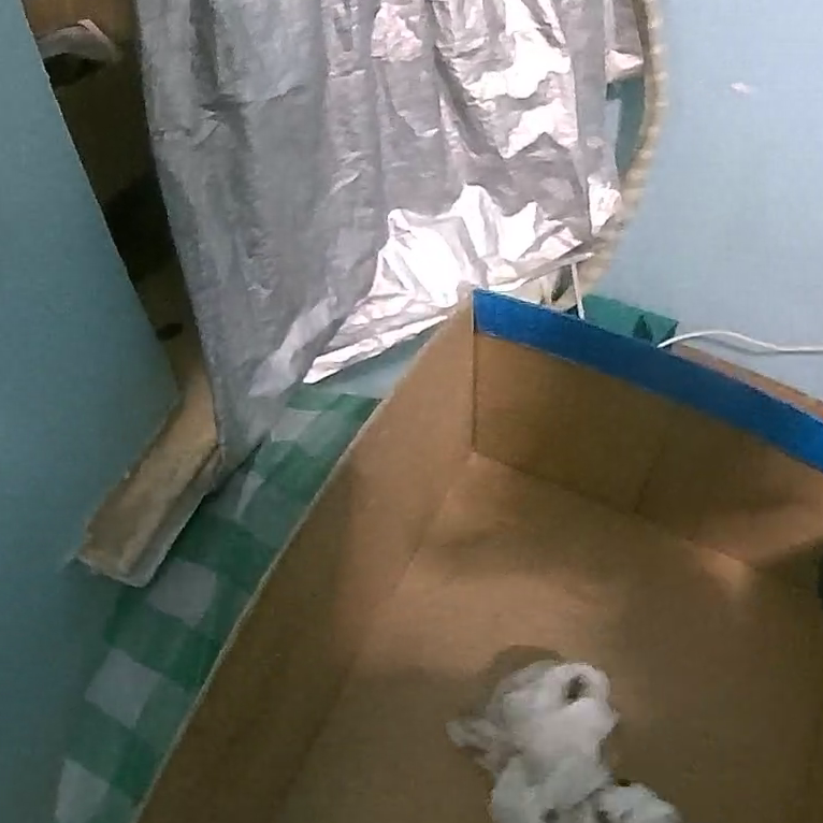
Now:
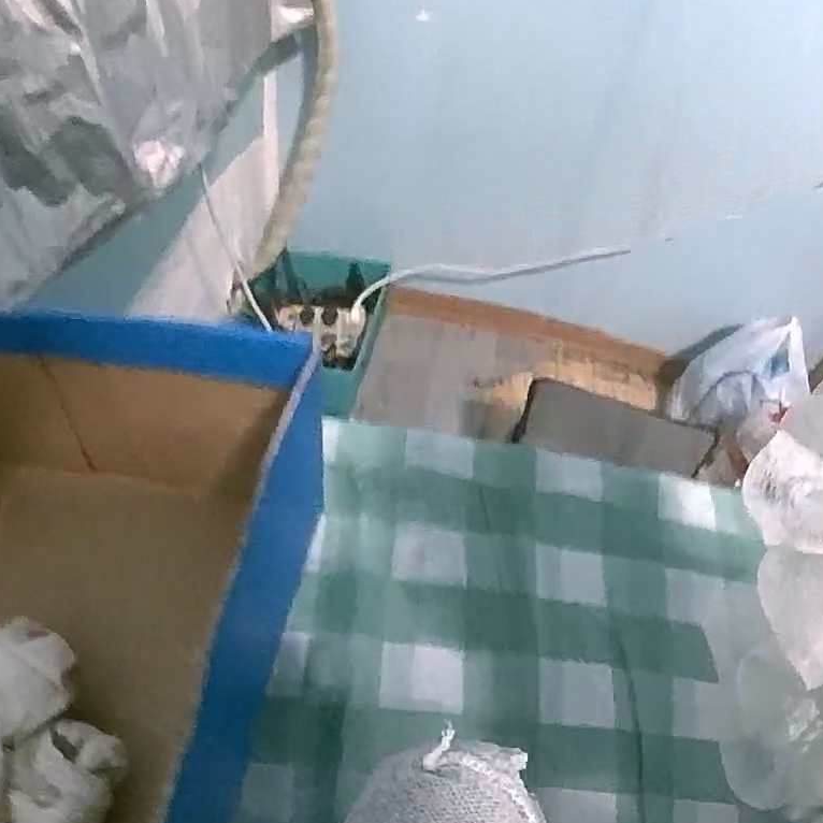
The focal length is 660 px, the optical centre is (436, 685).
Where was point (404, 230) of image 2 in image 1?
[696, 292]
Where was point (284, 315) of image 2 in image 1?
hidden
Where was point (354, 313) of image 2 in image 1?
hidden
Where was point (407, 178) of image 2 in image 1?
[707, 244]
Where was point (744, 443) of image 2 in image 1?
out of view
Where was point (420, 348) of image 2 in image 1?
hidden
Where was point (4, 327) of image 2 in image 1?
[652, 361]
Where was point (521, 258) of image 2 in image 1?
[800, 339]
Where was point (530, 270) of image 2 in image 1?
[806, 352]
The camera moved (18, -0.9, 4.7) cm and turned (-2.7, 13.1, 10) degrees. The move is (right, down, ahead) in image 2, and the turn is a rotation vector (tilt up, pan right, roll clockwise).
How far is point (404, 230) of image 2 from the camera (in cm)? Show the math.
Same point in image 1: (696, 292)
Lens distortion: too large to triangulate
Depth by eye ≈ 104.1 cm
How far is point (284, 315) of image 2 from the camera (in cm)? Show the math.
Same point in image 1: hidden, so can't triangulate
Depth by eye ≈ 109.0 cm
